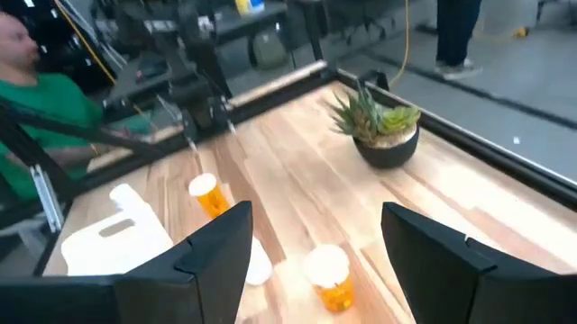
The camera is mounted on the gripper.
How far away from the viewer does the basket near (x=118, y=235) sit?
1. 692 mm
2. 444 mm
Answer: 2
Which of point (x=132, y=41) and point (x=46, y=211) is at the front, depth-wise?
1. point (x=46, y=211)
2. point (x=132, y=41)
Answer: 2
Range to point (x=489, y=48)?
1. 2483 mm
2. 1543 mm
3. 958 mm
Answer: 1
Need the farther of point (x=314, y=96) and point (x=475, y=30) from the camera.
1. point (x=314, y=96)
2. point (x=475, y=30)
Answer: 2
